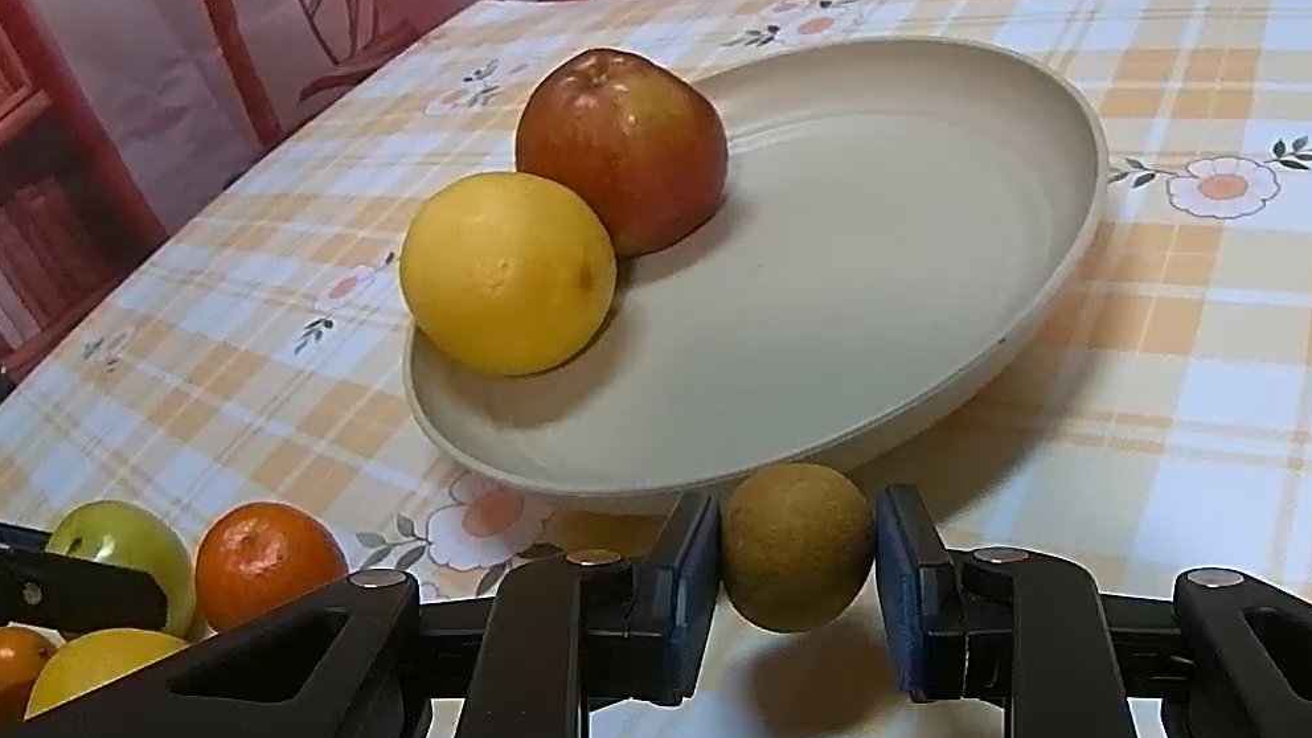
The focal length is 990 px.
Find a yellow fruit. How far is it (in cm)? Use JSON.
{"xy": [508, 261], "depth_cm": 24.0}
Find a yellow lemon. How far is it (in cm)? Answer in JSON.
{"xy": [103, 655], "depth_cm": 15.2}
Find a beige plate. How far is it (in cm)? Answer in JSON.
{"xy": [911, 201], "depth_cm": 27.9}
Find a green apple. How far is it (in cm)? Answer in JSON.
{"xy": [111, 529], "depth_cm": 21.2}
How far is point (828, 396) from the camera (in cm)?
22.9
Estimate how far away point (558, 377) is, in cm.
26.6
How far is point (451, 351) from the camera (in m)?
0.249
